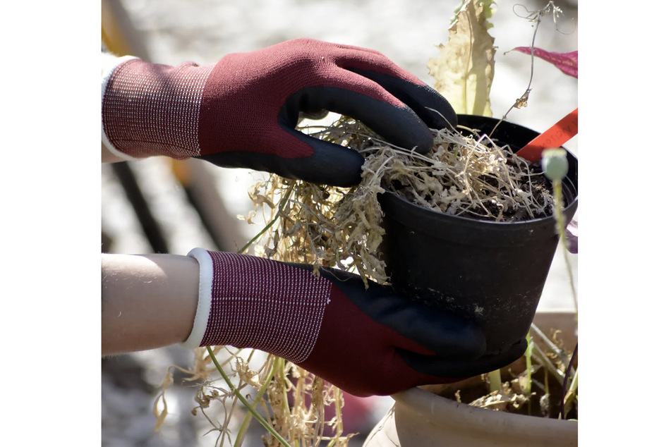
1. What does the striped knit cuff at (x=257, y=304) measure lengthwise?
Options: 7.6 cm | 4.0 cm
7.6 cm
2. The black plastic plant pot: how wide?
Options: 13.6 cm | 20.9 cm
13.6 cm
